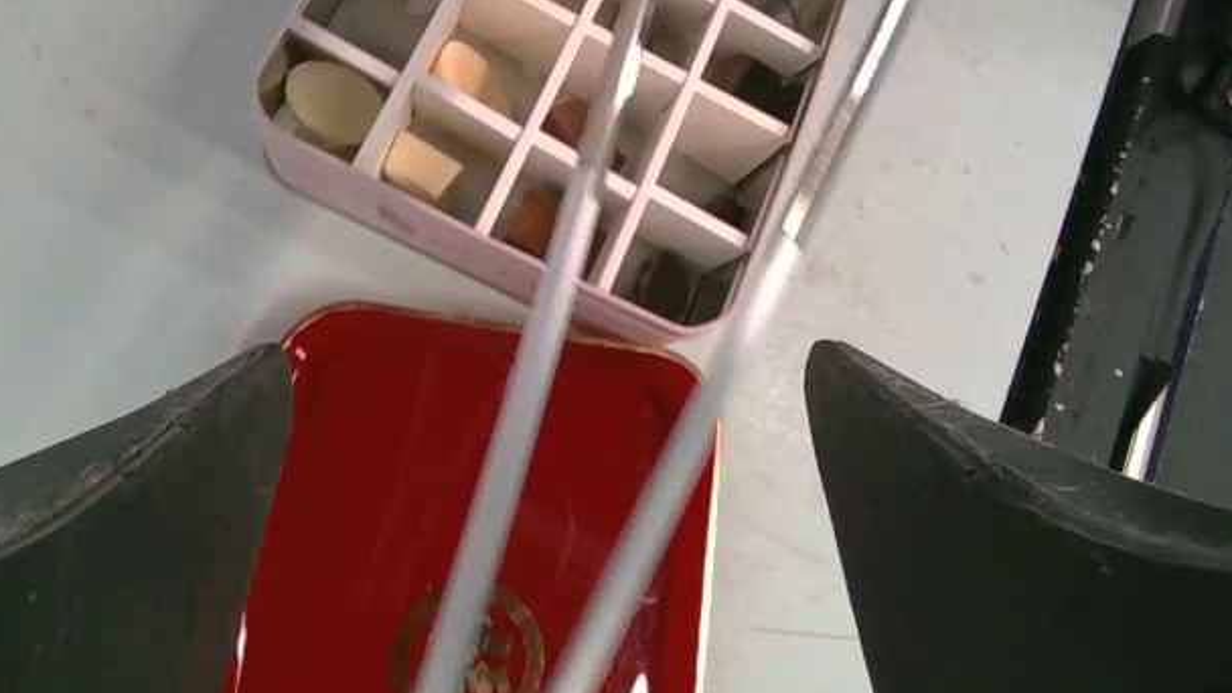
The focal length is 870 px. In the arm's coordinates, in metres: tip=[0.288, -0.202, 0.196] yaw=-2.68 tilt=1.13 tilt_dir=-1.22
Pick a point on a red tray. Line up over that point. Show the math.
Red tray: pixel (396, 371)
Going straight down, the gripper lands at: (447, 419)
Offset right in the picture ≈ -0.019 m
Offset up in the picture ≈ 0.017 m
Picture right, in the arm's axes = (cos(yaw), sin(yaw)) = (cos(-2.68), sin(-2.68)) = (-0.895, -0.445)
Picture up, in the arm's axes = (-sin(yaw), cos(yaw)) = (0.445, -0.895)
Move = offset right * picture right + offset up * picture up = -0.019 * (-0.895, -0.445) + 0.017 * (0.445, -0.895) = (0.025, -0.007) m
Target = tip + move = (0.288, -0.202) + (0.025, -0.007) = (0.313, -0.209) m
Length of the move = sqrt(0.025^2 + (-0.007)^2) = 0.026 m
Lined up already (within 0.02 m)? 0.026 >= 0.02, so no
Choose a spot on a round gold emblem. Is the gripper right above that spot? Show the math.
Round gold emblem: pixel (503, 661)
Going straight down, the gripper lands at: (447, 419)
Offset right in the picture ≈ 0.022 m
Offset up in the picture ≈ -0.087 m
Picture right, in the arm's axes = (cos(yaw), sin(yaw)) = (cos(-2.68), sin(-2.68)) = (-0.895, -0.445)
Picture up, in the arm's axes = (-sin(yaw), cos(yaw)) = (0.445, -0.895)
Move = offset right * picture right + offset up * picture up = 0.022 * (-0.895, -0.445) + (-0.087) * (0.445, -0.895) = (-0.058, 0.068) m
Target = tip + move = (0.288, -0.202) + (-0.058, 0.068) = (0.230, -0.134) m
Length of the move = sqrt((-0.058)^2 + 0.068^2) = 0.089 m
Lined up (within 0.02 m)? 0.089 >= 0.02, so no
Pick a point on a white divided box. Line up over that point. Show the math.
White divided box: pixel (450, 175)
Going straight down, the gripper lands at: (447, 419)
Offset right in the picture ≈ -0.003 m
Offset up in the picture ≈ 0.085 m
Picture right, in the arm's axes = (cos(yaw), sin(yaw)) = (cos(-2.68), sin(-2.68)) = (-0.895, -0.445)
Picture up, in the arm's axes = (-sin(yaw), cos(yaw)) = (0.445, -0.895)
Move = offset right * picture right + offset up * picture up = -0.003 * (-0.895, -0.445) + 0.085 * (0.445, -0.895) = (0.041, -0.075) m
Target = tip + move = (0.288, -0.202) + (0.041, -0.075) = (0.329, -0.277) m
Length of the move = sqrt(0.041^2 + (-0.075)^2) = 0.085 m
Lined up already (within 0.02 m)? 0.085 >= 0.02, so no
